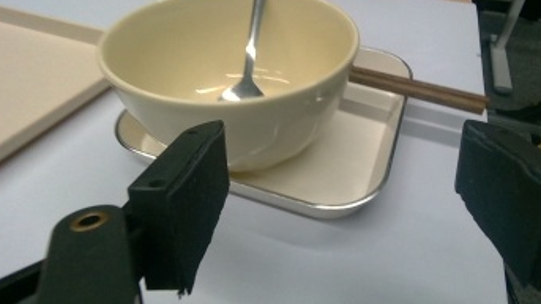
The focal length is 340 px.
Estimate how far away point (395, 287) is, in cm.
14.3
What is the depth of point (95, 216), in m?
0.061
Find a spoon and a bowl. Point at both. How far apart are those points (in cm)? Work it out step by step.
Spoon: pixel (243, 90), depth ≈ 19.2 cm
Bowl: pixel (171, 49), depth ≈ 19.9 cm
Difference across the image ≈ 5.0 cm
Depth difference = 19.9 - 19.2 = 0.7 cm
Total distance = √(difference across the image² + depth difference²) = √(5.0² + 0.7²) = 5.0 cm
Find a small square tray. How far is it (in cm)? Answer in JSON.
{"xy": [330, 180], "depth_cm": 18.2}
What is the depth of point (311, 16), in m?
0.204
